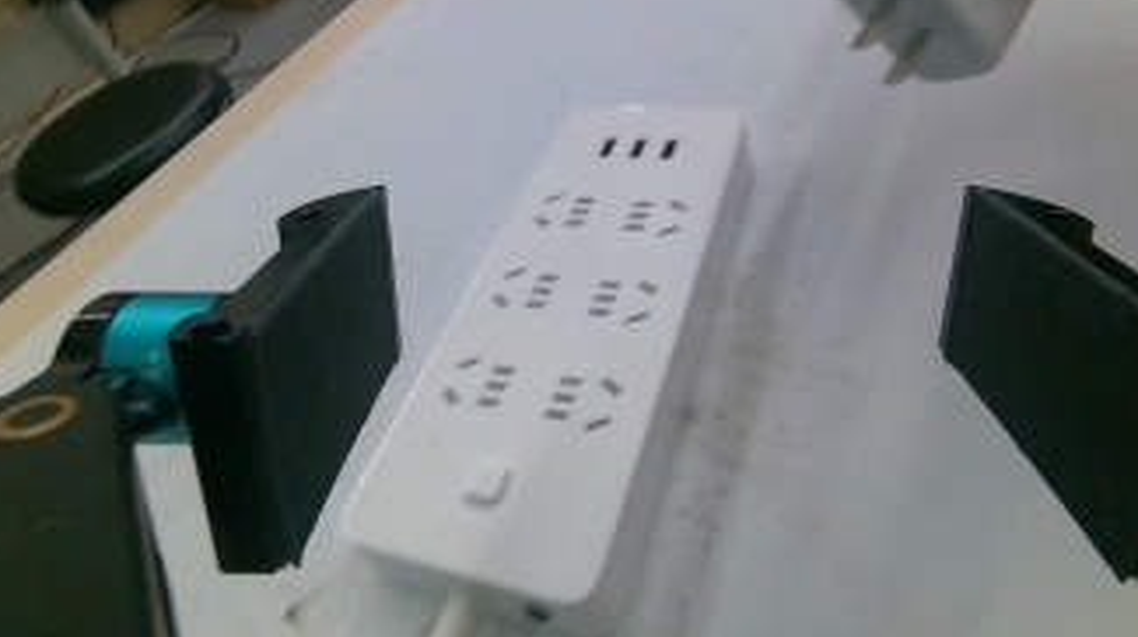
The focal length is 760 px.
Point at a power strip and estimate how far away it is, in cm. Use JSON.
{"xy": [561, 365], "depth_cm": 25.6}
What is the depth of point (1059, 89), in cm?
34.4
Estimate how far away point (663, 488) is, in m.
0.245
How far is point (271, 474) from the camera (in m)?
0.073
